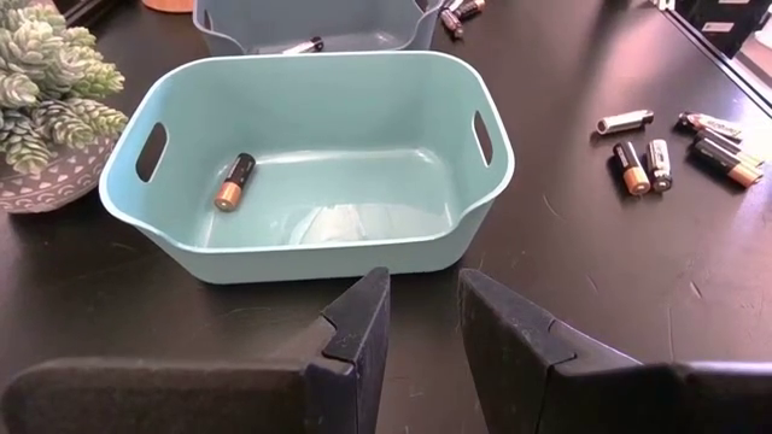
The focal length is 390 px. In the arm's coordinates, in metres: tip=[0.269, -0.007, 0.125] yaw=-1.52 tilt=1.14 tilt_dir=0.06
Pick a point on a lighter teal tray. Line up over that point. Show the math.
Lighter teal tray: at (181, 229)
Spot straight below the gripper: (416, 427)
Offset right in the image ≈ -0.141 m
Offset up in the image ≈ 0.105 m
Image right, in the arm's axes = (cos(yaw), sin(yaw)) = (cos(-1.52), sin(-1.52)) = (0.051, -0.999)
Image up, in the arm's axes = (-sin(yaw), cos(yaw)) = (0.999, 0.051)
Move = offset right * image right + offset up * image up = -0.141 * (0.051, -0.999) + 0.105 * (0.999, 0.051) = (0.098, 0.146) m
New position = tip + move = (0.269, -0.007) + (0.098, 0.146) = (0.367, 0.139) m
Distance to move = sqrt(0.098^2 + 0.146^2) = 0.176 m
Lined up to begin with (within 0.02 m)? 0.176 >= 0.02, so no
